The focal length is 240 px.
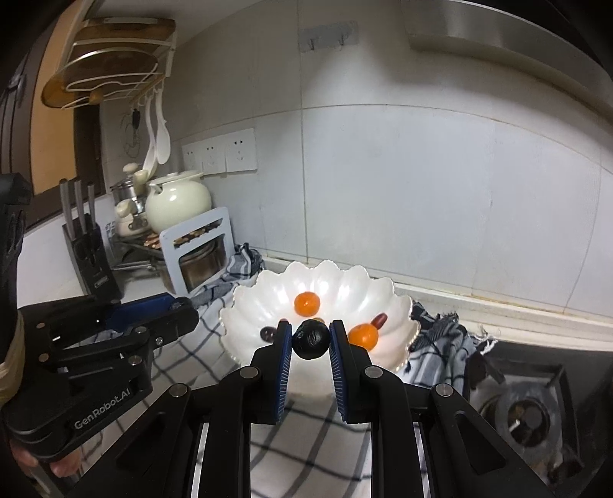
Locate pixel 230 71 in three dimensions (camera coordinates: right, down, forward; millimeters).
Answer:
(-175, -422, 367)

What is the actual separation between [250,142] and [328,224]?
234 mm

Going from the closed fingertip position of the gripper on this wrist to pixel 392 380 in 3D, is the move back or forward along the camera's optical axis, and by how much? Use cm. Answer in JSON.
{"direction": "back", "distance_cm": 5.7}

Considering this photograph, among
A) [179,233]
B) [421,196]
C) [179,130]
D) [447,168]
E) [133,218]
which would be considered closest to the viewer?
[447,168]

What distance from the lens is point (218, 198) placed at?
0.54 meters

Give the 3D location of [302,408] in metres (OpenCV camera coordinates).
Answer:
(-0.010, 0.182, 0.255)

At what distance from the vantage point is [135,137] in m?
0.45

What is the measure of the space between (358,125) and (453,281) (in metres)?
0.32

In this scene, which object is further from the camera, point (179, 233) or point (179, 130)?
point (179, 130)

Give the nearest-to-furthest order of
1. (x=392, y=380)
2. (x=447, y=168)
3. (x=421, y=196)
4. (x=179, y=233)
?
1. (x=392, y=380)
2. (x=447, y=168)
3. (x=421, y=196)
4. (x=179, y=233)

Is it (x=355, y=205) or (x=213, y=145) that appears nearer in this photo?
(x=355, y=205)

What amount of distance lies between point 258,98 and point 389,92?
25.4 cm

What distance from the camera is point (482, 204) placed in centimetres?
29.7

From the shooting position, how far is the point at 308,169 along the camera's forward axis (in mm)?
409

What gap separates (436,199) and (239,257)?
422mm

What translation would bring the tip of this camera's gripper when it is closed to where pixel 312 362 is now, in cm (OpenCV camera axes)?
(0.1, 10.5, 18.7)

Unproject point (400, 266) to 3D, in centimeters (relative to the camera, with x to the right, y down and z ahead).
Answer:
(16.5, 0.5, 41.3)

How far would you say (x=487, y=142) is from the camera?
0.25 m

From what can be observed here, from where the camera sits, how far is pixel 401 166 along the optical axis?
1.104ft

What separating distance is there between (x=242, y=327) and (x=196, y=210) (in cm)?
27.0

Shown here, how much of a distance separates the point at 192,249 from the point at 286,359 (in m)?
0.41

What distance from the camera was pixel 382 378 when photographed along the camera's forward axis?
73mm

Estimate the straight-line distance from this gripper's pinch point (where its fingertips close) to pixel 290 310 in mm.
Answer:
291

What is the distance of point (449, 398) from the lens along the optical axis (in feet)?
0.19

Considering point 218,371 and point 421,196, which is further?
point 421,196

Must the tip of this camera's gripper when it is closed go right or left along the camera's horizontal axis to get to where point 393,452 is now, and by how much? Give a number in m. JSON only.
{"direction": "right", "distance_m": 0.020}

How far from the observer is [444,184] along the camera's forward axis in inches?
12.41
